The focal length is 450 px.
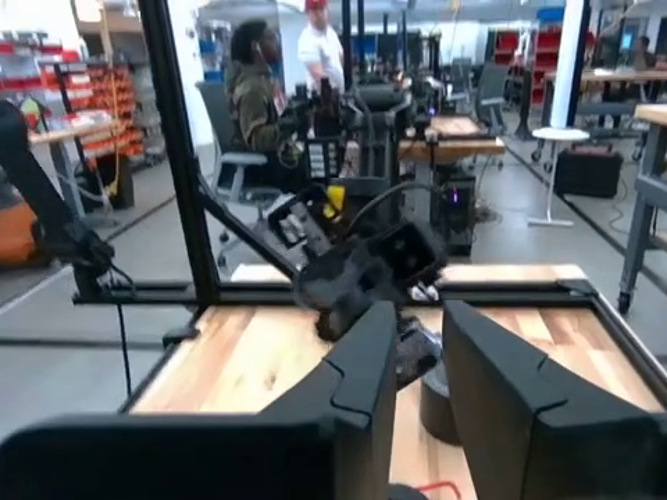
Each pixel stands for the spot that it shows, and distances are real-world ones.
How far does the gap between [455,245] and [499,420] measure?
293.5cm

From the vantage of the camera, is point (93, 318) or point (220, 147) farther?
point (220, 147)

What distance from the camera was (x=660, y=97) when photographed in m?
4.45

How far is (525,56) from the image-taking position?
5094 mm

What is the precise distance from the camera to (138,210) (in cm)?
414.7

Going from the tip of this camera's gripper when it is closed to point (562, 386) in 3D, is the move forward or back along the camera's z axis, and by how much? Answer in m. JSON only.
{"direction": "back", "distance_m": 0.046}

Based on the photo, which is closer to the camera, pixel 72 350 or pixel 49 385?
pixel 49 385

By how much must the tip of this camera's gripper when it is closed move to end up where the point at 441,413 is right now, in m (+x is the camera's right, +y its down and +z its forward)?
(0.110, 0.178, 0.423)

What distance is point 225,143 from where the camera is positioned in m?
2.82

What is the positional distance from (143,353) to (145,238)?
162.6cm

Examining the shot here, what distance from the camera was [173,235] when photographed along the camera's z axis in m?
3.51

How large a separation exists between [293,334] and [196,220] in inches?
10.64

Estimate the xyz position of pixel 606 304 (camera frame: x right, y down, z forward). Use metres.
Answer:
(0.493, 0.099, 0.770)

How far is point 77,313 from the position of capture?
2532 millimetres

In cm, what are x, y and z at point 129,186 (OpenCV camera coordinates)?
(-181.4, -56.9, 417.5)

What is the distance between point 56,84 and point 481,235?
13.738 feet

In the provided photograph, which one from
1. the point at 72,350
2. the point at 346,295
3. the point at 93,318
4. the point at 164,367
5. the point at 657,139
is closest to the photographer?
the point at 346,295

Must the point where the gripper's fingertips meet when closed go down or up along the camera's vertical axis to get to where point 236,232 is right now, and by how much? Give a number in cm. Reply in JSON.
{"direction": "up", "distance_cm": 5.0}

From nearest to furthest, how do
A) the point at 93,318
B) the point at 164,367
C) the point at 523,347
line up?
the point at 523,347, the point at 164,367, the point at 93,318

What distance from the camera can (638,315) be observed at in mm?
2092

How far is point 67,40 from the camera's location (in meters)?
4.85

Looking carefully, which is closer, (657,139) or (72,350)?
(657,139)

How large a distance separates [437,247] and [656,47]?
607.7 cm

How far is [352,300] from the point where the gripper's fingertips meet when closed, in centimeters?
22.2

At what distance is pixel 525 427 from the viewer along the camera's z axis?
0.06 meters

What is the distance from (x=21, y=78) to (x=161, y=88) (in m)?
4.92

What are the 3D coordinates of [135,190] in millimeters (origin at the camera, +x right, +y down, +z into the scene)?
(-1987, -599, 4698)
